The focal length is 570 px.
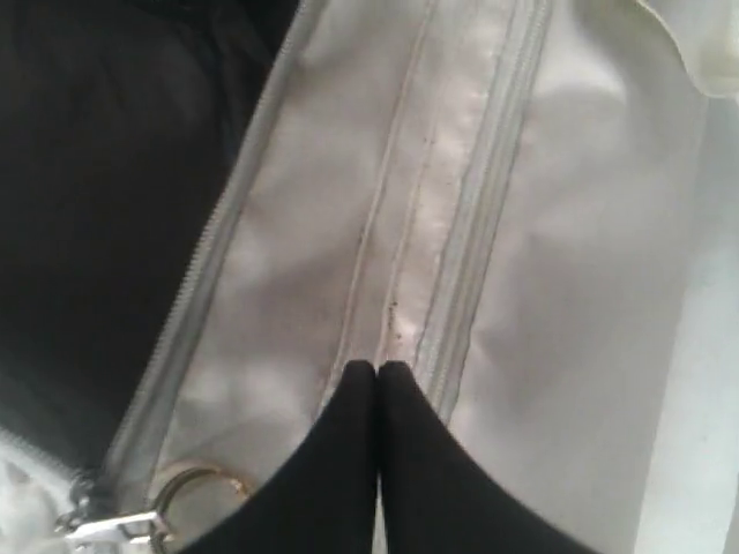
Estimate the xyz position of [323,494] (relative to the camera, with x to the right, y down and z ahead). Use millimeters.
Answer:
(-5, 30, 71)

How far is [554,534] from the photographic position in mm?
63

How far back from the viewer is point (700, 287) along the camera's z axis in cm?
25.0

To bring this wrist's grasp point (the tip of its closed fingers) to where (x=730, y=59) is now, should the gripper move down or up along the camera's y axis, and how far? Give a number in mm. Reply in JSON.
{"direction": "up", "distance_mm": 117}

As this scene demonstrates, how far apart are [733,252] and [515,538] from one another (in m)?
0.24

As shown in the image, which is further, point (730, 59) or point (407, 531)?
point (730, 59)

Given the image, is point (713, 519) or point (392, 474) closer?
point (392, 474)

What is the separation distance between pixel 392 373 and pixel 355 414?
0.71 inches

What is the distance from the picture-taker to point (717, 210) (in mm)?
253

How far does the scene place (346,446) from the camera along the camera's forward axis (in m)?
0.08

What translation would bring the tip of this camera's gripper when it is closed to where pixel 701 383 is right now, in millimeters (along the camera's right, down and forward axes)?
(140, 24, 125)

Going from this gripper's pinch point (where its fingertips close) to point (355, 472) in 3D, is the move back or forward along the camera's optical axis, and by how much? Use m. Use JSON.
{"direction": "back", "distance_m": 0.042}

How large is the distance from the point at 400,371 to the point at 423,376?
0.317 feet

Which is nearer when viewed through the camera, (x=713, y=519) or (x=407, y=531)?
(x=407, y=531)

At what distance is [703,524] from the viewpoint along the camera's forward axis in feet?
0.76

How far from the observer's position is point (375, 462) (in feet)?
0.31

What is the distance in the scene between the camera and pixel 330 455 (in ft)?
0.27

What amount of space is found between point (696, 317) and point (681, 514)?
0.08 metres

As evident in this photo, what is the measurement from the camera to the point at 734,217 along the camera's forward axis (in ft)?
0.82

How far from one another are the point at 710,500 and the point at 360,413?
0.701ft

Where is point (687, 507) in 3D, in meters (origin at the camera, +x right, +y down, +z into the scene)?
(0.131, 0.105, 0.236)

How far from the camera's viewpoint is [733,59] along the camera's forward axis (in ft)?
0.83

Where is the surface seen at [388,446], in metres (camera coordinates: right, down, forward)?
(0.003, 0.030, 0.088)

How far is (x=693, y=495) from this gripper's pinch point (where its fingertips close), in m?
0.19

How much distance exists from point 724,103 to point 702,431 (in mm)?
145
